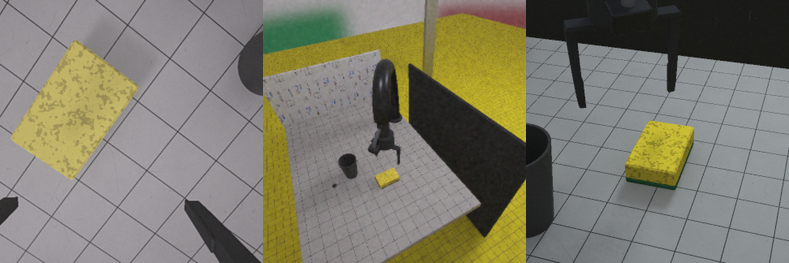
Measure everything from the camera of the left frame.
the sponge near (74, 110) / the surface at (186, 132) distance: 0.11m
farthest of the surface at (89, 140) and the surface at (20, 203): the surface at (20, 203)
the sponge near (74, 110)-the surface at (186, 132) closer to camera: the sponge near (74, 110)
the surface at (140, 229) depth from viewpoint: 0.21m
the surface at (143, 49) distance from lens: 0.18m
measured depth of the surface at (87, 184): 0.20m
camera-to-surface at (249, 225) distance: 0.22m
